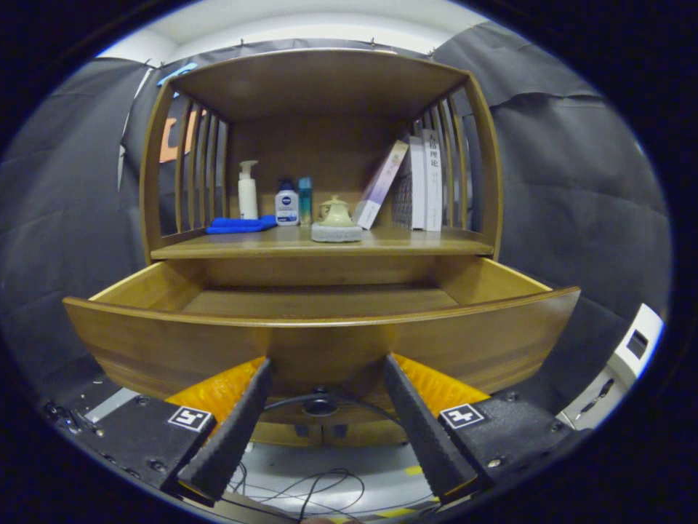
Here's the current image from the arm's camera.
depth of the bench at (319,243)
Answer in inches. 12.4 inches.
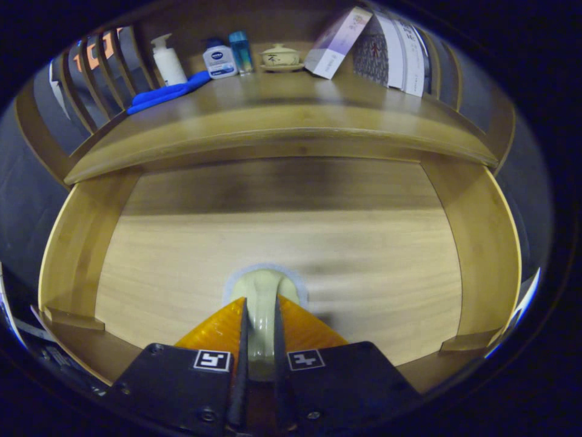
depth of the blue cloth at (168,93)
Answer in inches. 8.1 inches.
